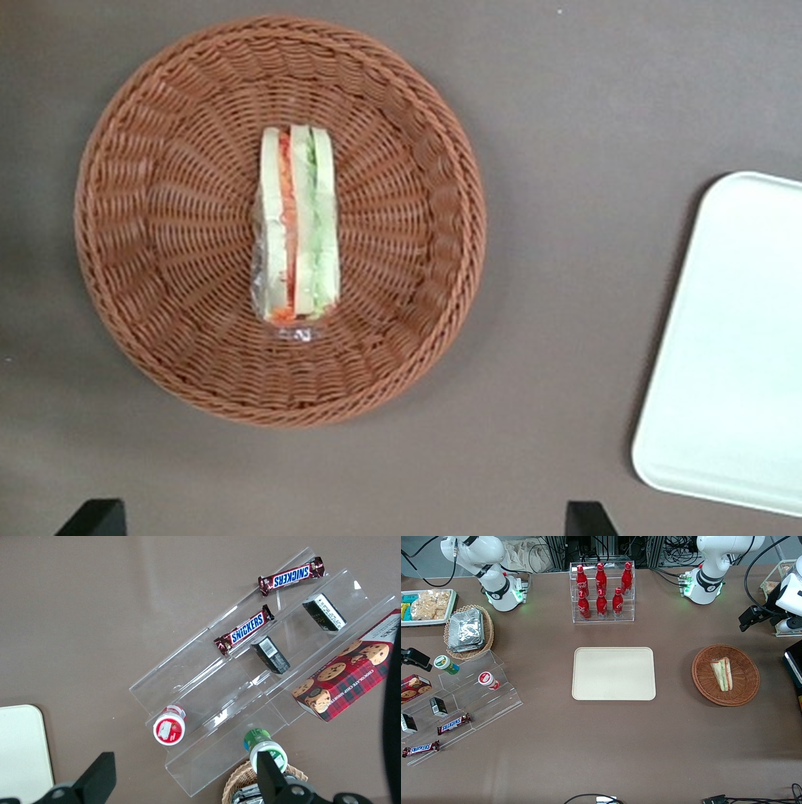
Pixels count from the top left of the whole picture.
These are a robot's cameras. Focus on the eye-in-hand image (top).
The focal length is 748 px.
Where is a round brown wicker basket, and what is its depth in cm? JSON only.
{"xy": [164, 281], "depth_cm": 58.2}
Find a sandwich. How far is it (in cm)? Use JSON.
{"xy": [295, 223], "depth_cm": 49.8}
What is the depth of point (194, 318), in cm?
58.3
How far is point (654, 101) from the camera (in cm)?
56.5
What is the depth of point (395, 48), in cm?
55.6
